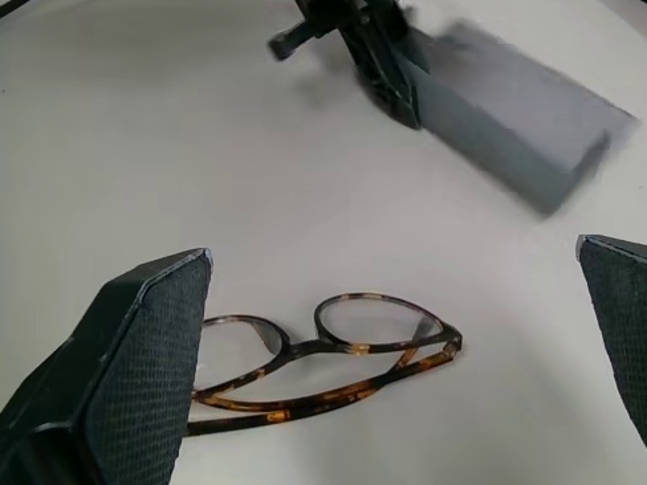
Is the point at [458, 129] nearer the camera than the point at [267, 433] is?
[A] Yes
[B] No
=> B
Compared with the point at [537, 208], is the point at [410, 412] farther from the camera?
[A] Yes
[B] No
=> B
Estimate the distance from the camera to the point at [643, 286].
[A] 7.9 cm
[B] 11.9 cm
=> A
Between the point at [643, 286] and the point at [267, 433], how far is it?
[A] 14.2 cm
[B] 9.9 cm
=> A
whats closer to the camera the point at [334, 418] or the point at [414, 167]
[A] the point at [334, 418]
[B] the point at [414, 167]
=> A
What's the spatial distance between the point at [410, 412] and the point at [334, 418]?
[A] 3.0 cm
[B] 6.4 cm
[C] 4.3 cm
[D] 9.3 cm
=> A
